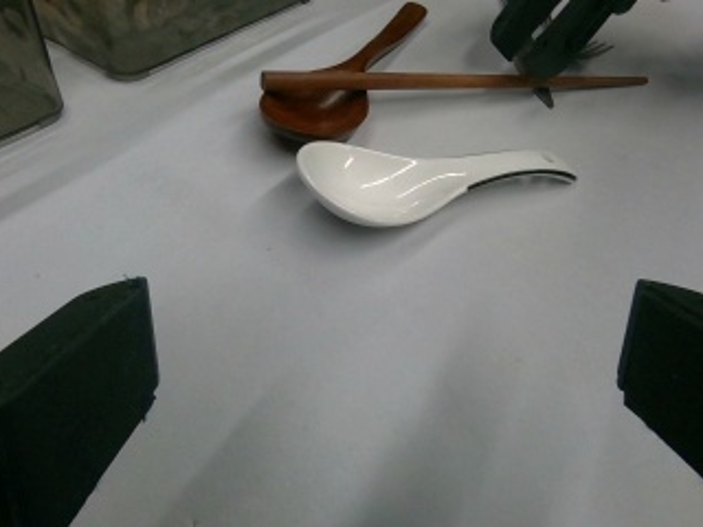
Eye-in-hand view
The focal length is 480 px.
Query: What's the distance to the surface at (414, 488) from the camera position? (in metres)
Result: 0.123 m.
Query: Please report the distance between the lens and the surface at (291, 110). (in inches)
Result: 7.5 in.
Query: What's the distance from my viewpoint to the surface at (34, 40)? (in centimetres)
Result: 16.2 cm.
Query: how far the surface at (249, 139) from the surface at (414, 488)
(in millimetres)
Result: 147 mm.
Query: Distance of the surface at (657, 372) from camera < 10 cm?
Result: Yes.
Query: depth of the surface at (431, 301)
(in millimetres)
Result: 163 mm.
